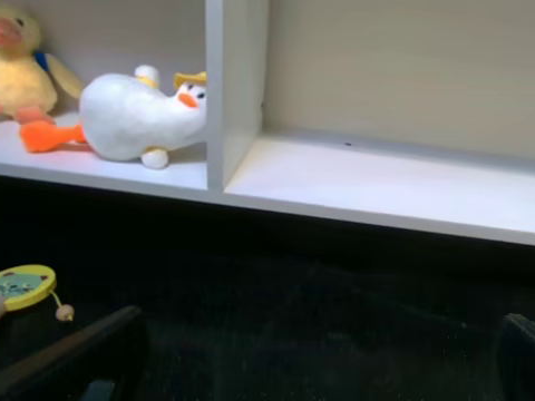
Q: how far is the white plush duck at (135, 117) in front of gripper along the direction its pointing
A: 23.0 cm
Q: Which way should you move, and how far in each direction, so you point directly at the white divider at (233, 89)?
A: Left by 7.9 cm and up by 1.6 cm
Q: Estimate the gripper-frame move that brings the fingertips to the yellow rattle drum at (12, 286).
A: Left by 25.0 cm, down by 11.9 cm and forward by 14.8 cm
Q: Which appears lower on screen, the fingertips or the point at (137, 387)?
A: The point at (137, 387)
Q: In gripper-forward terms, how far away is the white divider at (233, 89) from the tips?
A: 24.1 cm
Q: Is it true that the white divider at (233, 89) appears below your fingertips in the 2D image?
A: No
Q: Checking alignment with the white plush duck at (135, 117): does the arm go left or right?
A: Left
